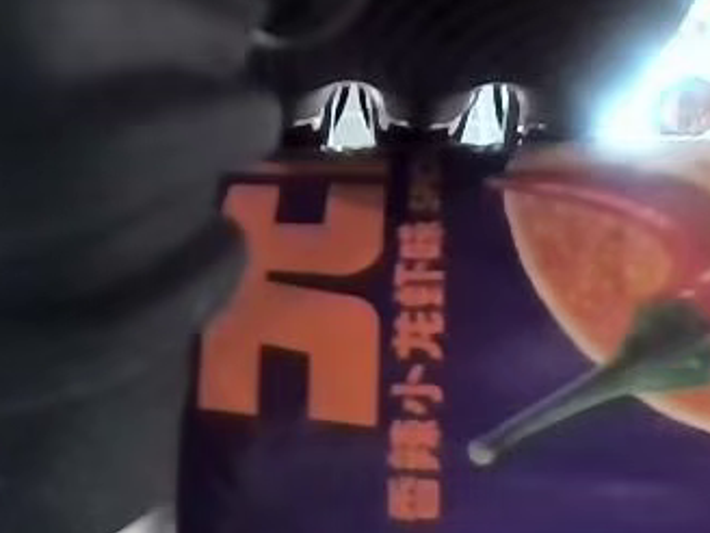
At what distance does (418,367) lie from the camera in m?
0.08

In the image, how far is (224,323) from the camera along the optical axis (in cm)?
7.7

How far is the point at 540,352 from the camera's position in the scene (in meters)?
0.08

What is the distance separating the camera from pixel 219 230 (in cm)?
6.6

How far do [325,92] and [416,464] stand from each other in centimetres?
5.1

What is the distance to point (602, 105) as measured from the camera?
0.322 feet

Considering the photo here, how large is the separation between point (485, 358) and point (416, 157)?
2.9cm

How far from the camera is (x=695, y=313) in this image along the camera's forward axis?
0.08 metres

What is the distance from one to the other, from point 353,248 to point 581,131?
0.04 m

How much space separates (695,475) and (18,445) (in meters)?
0.07

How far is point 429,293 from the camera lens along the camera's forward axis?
0.08m

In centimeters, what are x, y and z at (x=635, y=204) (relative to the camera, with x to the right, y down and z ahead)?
(3.4, -0.7, 8.6)

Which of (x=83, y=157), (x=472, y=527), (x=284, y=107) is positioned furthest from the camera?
(x=284, y=107)

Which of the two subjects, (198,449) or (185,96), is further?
(198,449)

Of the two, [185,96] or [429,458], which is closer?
[185,96]

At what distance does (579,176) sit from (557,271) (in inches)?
0.53

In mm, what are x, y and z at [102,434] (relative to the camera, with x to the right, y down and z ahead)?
(-25, 16, 60)

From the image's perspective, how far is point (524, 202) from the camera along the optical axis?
0.09m

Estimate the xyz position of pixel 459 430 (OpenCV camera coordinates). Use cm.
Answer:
(1.2, 1.9, 7.7)

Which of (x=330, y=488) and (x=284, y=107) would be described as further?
(x=284, y=107)

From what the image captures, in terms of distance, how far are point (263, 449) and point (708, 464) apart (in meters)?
0.05

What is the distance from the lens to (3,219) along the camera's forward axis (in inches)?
1.92

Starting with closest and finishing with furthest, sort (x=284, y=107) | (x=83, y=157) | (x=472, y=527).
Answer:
(x=83, y=157), (x=472, y=527), (x=284, y=107)
